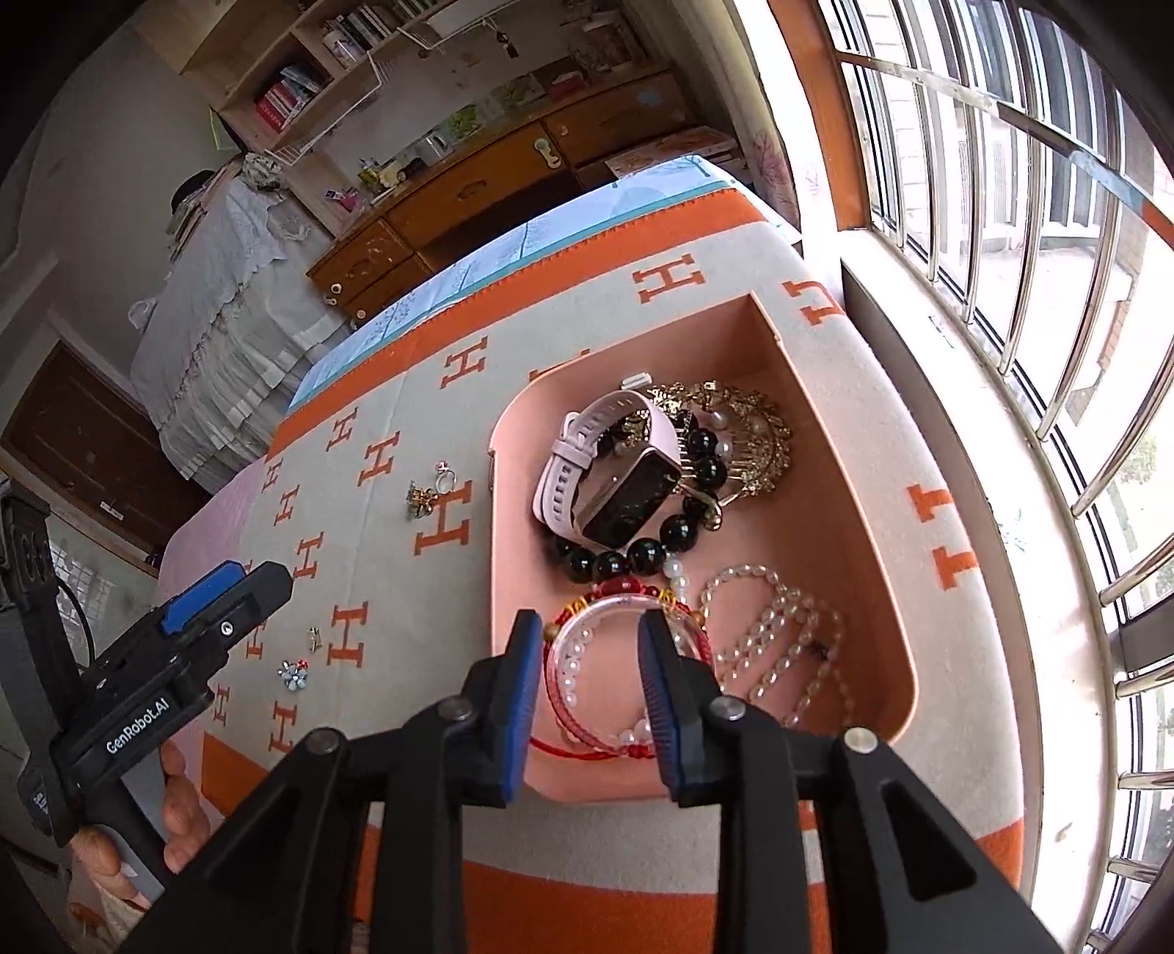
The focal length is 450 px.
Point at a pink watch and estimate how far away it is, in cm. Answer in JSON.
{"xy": [625, 505], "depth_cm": 16.3}
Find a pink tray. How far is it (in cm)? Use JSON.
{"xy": [808, 531], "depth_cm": 15.7}
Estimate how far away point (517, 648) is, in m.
0.099
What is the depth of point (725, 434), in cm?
18.8
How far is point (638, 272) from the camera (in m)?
0.297
